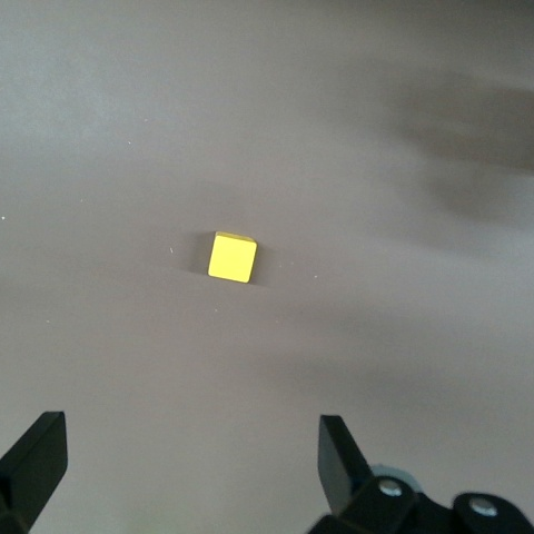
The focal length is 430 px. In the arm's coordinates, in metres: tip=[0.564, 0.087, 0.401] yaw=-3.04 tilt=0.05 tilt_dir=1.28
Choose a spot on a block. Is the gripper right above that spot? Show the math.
Block: at (233, 256)
Spot straight below the gripper: (218, 271)
Offset right in the picture ≈ 0.017 m
Offset up in the picture ≈ 0.018 m
Picture right, in the arm's axes = (cos(yaw), sin(yaw)) = (cos(-3.04), sin(-3.04)) = (-0.995, -0.101)
Picture up, in the arm's axes = (-sin(yaw), cos(yaw)) = (0.101, -0.995)
Move = offset right × picture right + offset up × picture up = 0.017 × (-0.995, -0.101) + 0.018 × (0.101, -0.995) = (-0.015, -0.020) m
Goal = tip + move = (0.564, 0.087) + (-0.015, -0.020) = (0.549, 0.067) m
Length of the move = √((-0.015)² + (-0.020)²) = 0.025 m
Lined up (within 0.02 m)? 0.025 ≥ 0.02, so no
